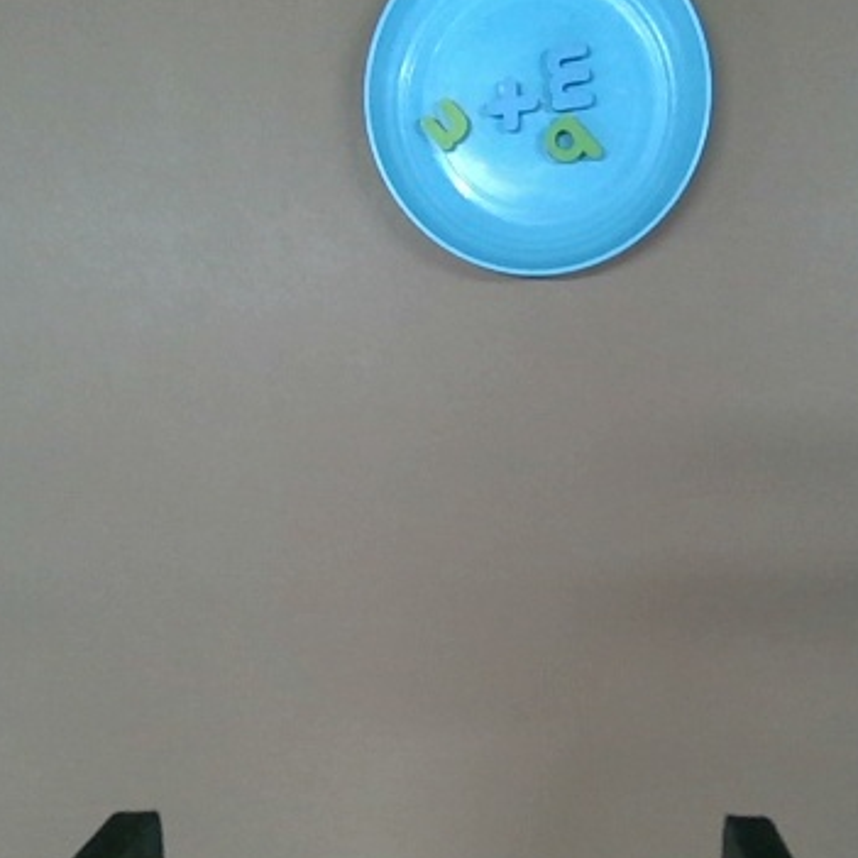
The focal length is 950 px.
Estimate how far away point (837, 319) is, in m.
0.58
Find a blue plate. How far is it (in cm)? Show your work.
Position in the image: (539, 59)
Endpoints: (365, 95), (710, 95)
Apparent span = 710 - 365 = 345 px
Physical span ≈ 19.9 cm
Distance = focal length * physical span / apparent span = 950 * 19.9 / 345 = 54.8 cm
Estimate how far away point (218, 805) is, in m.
0.66
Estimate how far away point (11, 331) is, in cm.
60.2
